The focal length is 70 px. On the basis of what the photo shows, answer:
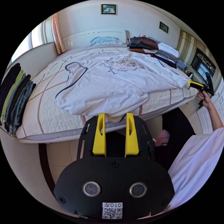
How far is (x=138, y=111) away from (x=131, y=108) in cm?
3.8

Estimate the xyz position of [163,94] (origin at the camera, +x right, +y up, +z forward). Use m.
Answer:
(0.201, 0.076, 0.203)

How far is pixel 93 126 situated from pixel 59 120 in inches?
5.75

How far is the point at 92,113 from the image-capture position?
0.170 metres

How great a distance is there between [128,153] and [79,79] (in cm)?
24.2

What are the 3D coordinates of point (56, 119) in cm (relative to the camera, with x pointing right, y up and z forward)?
(-16.7, -1.7, 15.4)

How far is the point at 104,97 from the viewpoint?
6.47 inches

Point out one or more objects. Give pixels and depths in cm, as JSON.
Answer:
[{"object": "shirt", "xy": [112, 79], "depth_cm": 18.2}]

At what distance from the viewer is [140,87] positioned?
17.6cm

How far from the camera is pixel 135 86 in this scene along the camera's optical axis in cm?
17.5

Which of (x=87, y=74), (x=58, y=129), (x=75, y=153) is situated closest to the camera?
(x=58, y=129)

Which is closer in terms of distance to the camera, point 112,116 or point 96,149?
point 96,149

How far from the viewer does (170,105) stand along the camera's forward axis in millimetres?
241

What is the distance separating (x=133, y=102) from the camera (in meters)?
0.182

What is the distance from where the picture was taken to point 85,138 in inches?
2.94

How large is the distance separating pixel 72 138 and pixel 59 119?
100mm

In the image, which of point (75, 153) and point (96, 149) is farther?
point (75, 153)

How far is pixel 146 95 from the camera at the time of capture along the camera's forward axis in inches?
7.15
